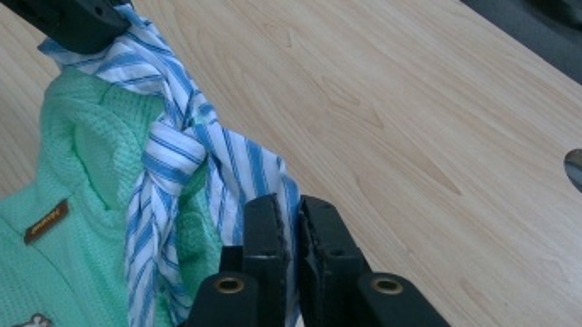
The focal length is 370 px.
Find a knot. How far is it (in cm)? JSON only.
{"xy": [175, 155], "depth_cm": 10.0}
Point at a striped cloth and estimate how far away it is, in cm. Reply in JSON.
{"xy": [138, 63], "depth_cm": 11.2}
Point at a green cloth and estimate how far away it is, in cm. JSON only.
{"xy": [5, 300], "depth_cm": 18.8}
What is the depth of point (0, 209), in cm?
20.7
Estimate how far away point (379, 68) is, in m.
0.295
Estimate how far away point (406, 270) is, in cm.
22.1
